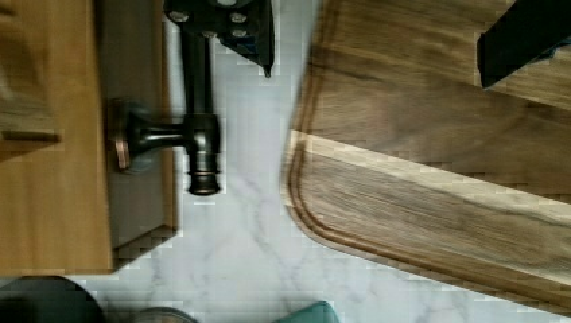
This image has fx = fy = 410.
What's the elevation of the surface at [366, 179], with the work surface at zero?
1.5 centimetres.
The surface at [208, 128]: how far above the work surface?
8.2 centimetres.
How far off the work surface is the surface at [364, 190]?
1.5 centimetres.
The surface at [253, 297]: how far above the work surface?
0.0 centimetres.
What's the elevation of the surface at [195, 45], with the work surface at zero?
8.1 centimetres.
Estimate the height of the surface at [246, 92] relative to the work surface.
0.0 centimetres.
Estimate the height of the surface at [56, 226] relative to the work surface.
12.6 centimetres.
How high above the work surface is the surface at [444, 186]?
1.5 centimetres.
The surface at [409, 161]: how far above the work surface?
1.5 centimetres.
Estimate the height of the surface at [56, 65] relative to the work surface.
12.5 centimetres.
